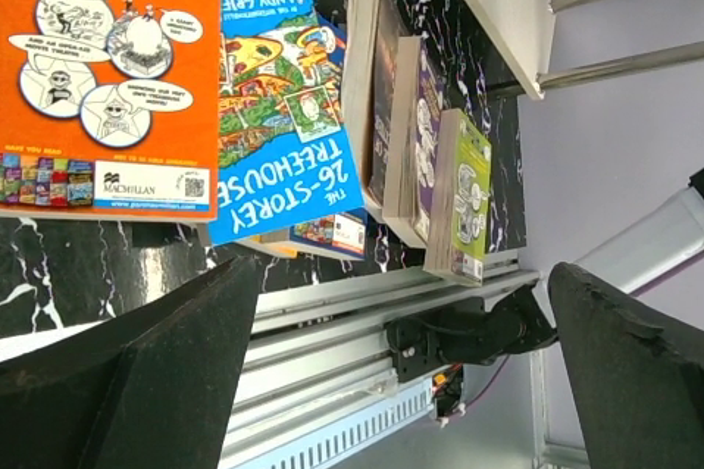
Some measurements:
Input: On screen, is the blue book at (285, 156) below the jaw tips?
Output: No.
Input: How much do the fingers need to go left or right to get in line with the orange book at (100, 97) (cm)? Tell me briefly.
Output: About 18.5 cm to the left.
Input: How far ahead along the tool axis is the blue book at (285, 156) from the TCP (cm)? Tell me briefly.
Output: Around 22.5 cm forward.
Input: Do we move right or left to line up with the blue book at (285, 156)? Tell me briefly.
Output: Hmm, left.
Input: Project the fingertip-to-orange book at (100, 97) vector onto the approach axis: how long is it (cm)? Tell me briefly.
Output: 18.7 cm in the pointing direction.
